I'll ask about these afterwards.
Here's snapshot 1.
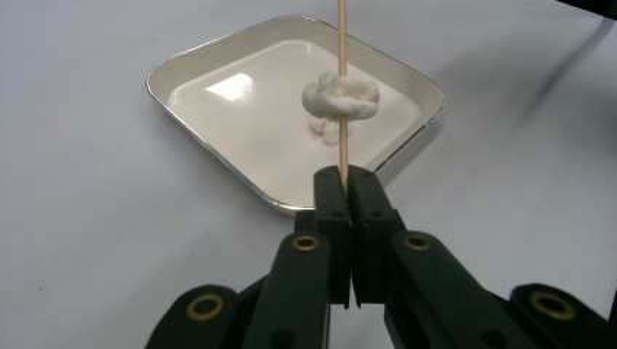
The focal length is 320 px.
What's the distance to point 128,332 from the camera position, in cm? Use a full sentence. The distance between the camera and point 128,332 comes out to 12.1 cm.
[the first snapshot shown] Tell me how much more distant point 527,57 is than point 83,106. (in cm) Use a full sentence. Point 527,57 sits deeper in the scene than point 83,106, by 10.1 cm.
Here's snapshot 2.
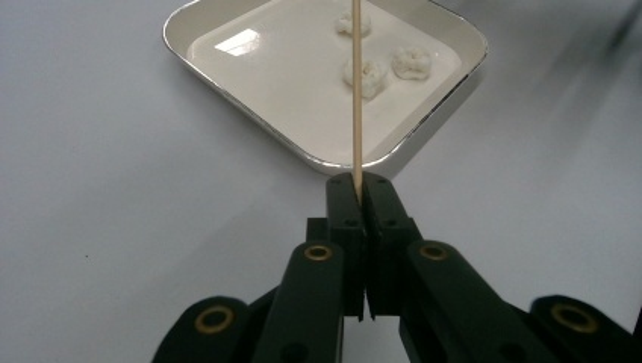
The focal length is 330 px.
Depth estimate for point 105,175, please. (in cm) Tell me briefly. The camera is separated from point 105,175 by 15.2 cm.
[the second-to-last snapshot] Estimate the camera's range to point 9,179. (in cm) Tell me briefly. The distance between the lens and point 9,179 is 15.8 cm.
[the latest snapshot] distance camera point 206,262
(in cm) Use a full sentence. From where the picture was taken, point 206,262 is about 13.5 cm away.
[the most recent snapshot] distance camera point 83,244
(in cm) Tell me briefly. Measured from the camera, point 83,244 is 13.4 cm away.
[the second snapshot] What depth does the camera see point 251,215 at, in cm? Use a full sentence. Relative to the camera, point 251,215 sits at a depth of 14.7 cm.
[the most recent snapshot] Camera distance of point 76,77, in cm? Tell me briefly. Point 76,77 has a depth from the camera of 18.1 cm.
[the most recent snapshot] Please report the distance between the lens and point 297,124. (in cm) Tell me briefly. The z-distance from the camera to point 297,124 is 17.4 cm.
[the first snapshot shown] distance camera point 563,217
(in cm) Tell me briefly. The z-distance from the camera to point 563,217 is 17.8 cm.
